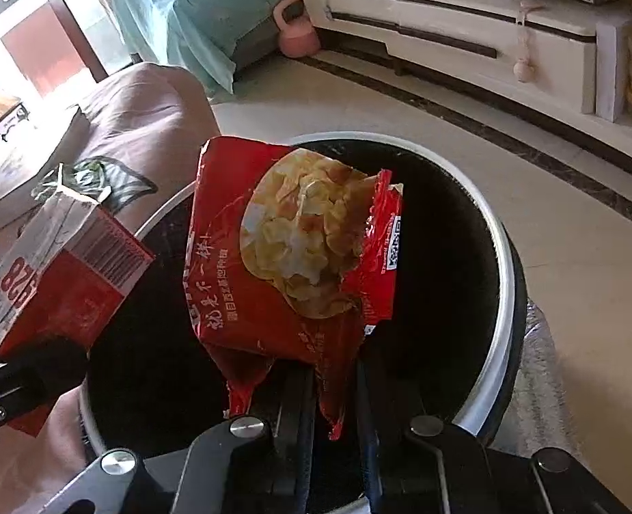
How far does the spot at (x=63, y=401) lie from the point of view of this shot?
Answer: 0.188 m.
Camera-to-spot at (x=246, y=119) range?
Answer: 1.383 m.
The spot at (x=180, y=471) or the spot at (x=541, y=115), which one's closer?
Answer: The spot at (x=180, y=471).
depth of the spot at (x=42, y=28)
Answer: 2.630 m.
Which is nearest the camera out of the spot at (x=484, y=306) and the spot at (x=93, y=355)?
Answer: The spot at (x=484, y=306).
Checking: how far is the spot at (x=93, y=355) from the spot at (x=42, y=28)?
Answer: 3.863 m.
